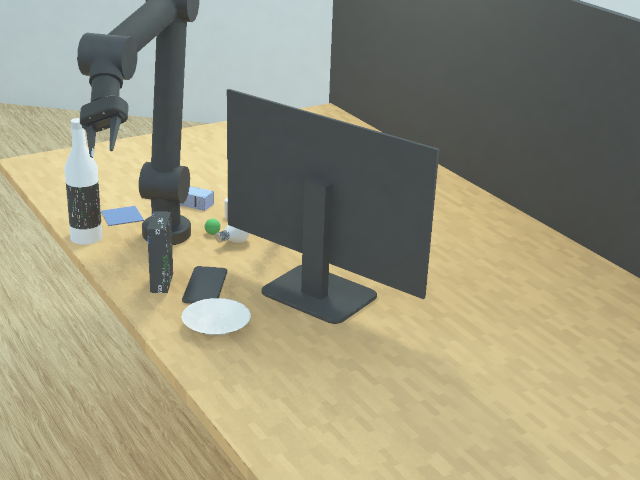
**Question:** Which sits further from the lens, the tile seen at <122, 215> or the plate seen at <216, 316>? Return JSON.
**Answer:** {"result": "tile"}

**Question:** How far is the bottle seen at <82, 190> from me, looking through this camera? In metres, please. Return JSON.
**Answer:** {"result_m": 2.35}

**Question:** Checking: how far is the bottle seen at <82, 190> from the tile seen at <122, 215>? In metres, please. Return JSON.
**Answer:** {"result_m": 0.22}

